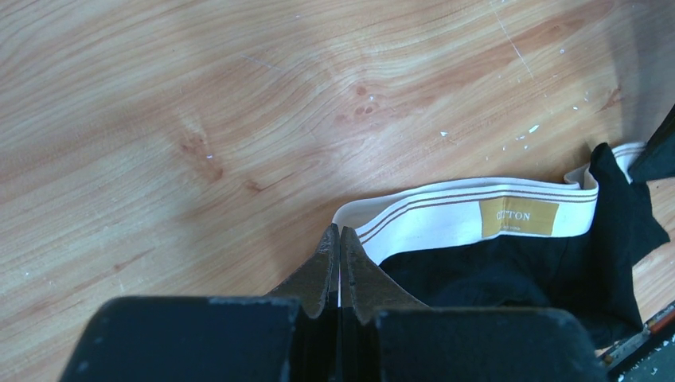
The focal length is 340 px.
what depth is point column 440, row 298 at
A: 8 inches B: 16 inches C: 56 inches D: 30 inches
A: 8 inches
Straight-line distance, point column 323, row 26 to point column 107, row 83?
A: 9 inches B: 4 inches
B: 4 inches
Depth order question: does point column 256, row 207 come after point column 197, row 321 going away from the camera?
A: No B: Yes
B: Yes
